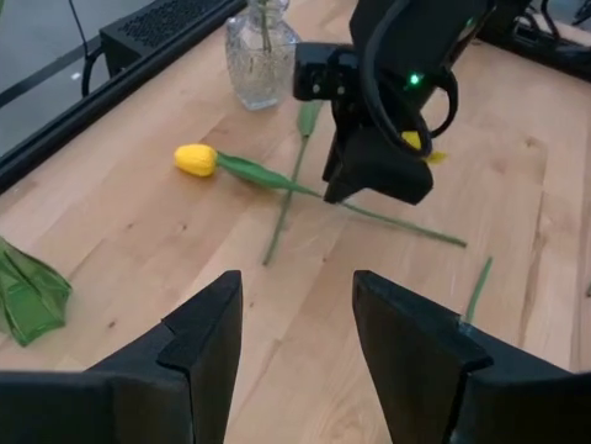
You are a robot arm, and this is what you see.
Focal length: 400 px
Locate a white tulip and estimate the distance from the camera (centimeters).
Not in view
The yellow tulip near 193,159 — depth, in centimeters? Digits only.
39.9
